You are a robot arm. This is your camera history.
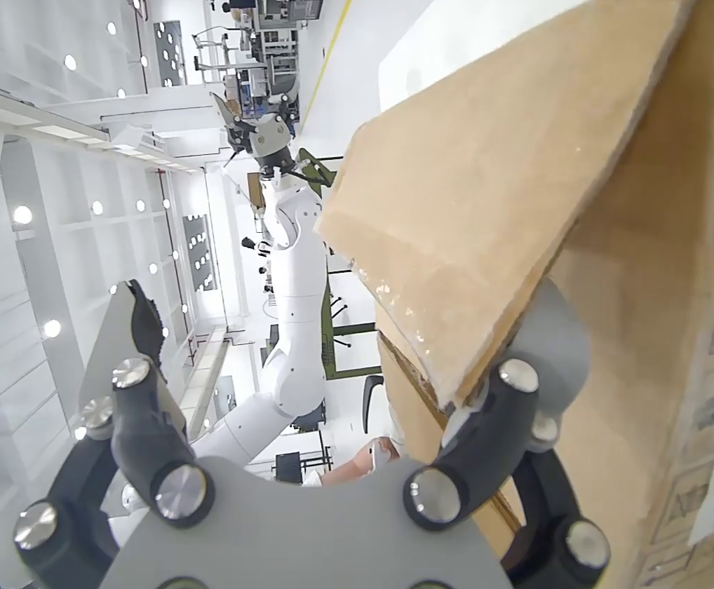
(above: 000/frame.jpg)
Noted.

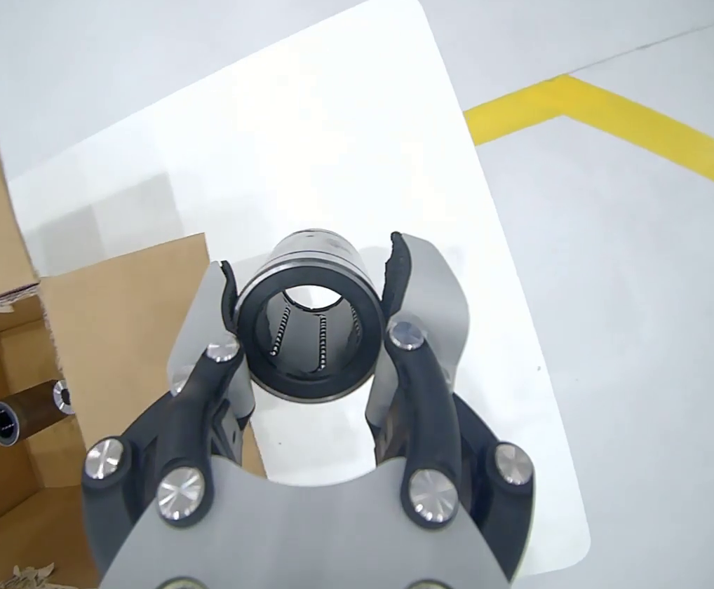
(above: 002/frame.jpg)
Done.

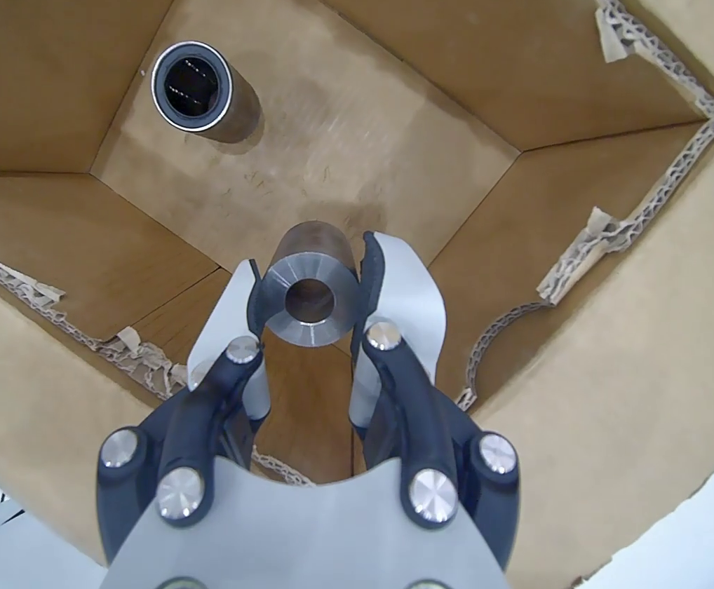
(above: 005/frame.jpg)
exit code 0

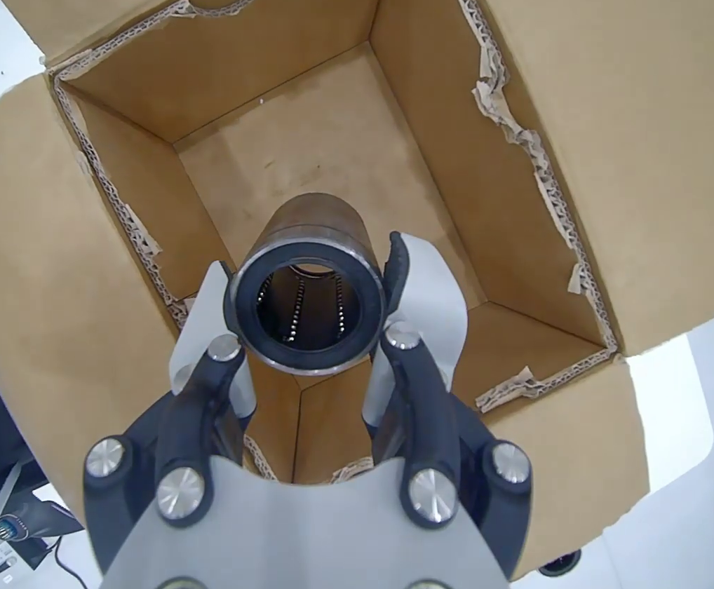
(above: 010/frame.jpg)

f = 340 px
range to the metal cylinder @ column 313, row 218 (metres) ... 0.11
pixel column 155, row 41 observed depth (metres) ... 0.16
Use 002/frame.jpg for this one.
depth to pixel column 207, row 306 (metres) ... 0.10
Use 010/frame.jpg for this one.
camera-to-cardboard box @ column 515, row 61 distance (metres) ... 0.17
